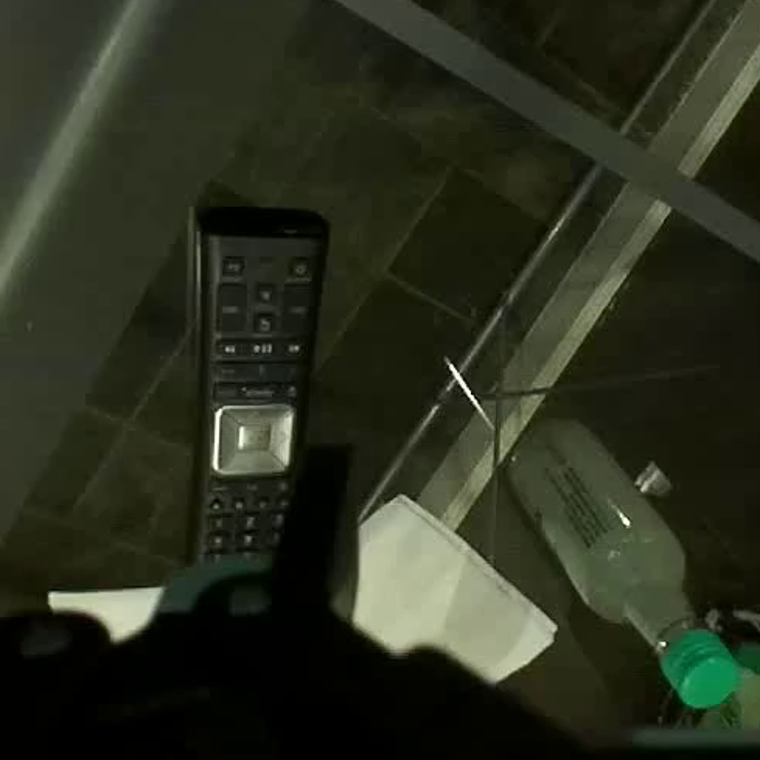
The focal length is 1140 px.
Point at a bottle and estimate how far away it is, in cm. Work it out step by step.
Position in the image: (614, 547)
Edge pixels: (584, 599), (670, 530)
Span in the image = sqrt((670 - 584)^2 + (599 - 530)^2) = 110 px
Physical span ≈ 4.7 cm
Depth = focal length * physical span / span in the image = 1140 * 4.7 / 110 = 48.7 cm
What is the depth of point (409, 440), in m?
0.55
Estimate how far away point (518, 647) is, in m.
0.60
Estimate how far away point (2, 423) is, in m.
0.45
